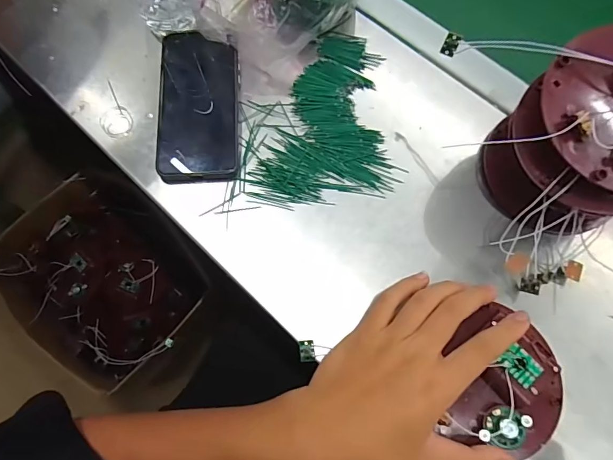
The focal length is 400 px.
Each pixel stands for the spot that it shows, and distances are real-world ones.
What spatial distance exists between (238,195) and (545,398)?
0.985 feet

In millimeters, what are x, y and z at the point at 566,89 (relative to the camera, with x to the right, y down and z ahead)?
(182, -99, 304)

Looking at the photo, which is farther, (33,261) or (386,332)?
(33,261)

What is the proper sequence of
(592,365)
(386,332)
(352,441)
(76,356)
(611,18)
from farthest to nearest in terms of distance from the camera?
(76,356), (611,18), (592,365), (386,332), (352,441)

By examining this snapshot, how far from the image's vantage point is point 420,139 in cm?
40.4

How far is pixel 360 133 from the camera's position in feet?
1.291

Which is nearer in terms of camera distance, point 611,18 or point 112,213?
point 611,18

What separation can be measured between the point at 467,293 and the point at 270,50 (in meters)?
0.297

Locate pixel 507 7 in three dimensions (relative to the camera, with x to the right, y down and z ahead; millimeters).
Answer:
(254, -284, 543)

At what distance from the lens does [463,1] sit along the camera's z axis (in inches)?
22.05

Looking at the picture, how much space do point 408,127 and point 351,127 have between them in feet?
0.189

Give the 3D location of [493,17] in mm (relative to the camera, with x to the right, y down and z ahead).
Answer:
(241, -278, 553)

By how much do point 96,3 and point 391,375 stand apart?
484 mm

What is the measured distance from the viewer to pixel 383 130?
1.303 feet

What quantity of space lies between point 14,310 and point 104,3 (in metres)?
0.568

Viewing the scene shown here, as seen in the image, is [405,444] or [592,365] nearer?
[405,444]

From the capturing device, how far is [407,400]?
11.24 inches

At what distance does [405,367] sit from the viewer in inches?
11.64

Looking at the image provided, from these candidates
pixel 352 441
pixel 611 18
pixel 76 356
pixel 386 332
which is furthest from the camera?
pixel 76 356

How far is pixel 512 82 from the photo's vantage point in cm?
41.3

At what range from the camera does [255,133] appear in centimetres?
39.3

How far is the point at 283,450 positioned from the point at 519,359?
0.192 metres

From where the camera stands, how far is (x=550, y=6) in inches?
20.70
